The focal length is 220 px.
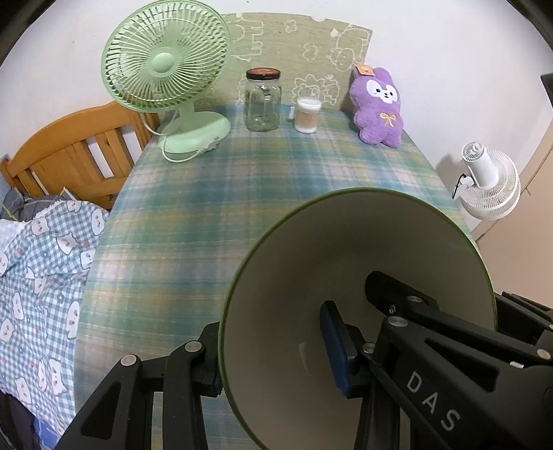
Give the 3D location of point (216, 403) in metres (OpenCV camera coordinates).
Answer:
(-0.065, 0.185, 0.173)

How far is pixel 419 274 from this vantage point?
0.338 ft

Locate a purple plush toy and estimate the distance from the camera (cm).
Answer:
(379, 108), 42.7 cm

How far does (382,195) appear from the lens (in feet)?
0.301

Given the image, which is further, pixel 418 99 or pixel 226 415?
pixel 418 99

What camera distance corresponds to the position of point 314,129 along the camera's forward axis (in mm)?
477

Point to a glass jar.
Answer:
[263,101]

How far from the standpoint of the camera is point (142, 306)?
232 millimetres

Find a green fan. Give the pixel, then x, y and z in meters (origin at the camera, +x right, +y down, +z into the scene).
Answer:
(166, 82), at (-0.170, -0.225, 0.265)

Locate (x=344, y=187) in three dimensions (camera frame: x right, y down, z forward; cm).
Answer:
(11.7, -6.6, 37.3)

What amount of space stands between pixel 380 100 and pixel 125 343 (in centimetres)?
64.8

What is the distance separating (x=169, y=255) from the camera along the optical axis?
0.278 metres

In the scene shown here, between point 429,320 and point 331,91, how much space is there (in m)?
0.607

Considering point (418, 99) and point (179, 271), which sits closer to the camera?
point (179, 271)

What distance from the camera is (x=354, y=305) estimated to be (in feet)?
0.390

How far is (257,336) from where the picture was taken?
90 millimetres

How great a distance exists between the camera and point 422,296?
0.079 metres

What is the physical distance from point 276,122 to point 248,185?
200 mm

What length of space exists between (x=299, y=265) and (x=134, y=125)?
63.7 cm

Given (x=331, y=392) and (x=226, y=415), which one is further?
(x=226, y=415)
